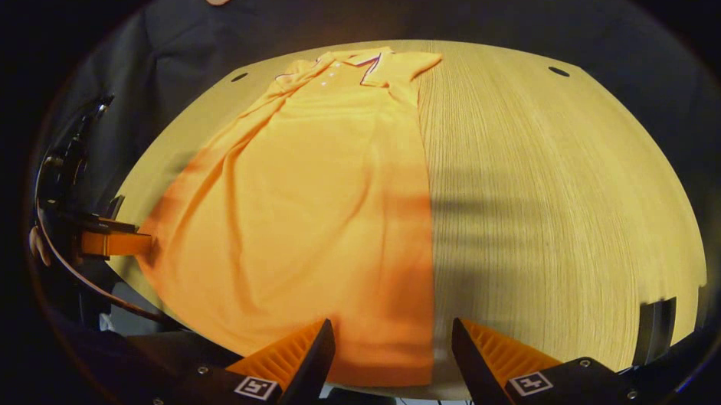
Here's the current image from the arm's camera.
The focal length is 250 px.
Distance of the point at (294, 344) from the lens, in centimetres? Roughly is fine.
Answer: 11 cm.
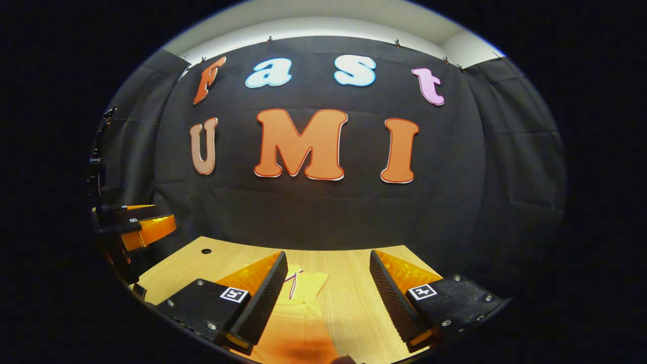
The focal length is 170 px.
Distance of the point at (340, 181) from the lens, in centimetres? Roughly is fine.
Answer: 61 cm.
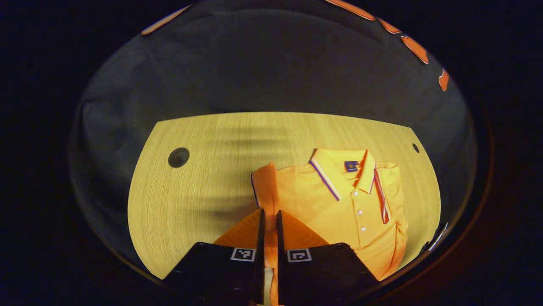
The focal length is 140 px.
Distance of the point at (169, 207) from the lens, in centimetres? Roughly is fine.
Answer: 17 cm.
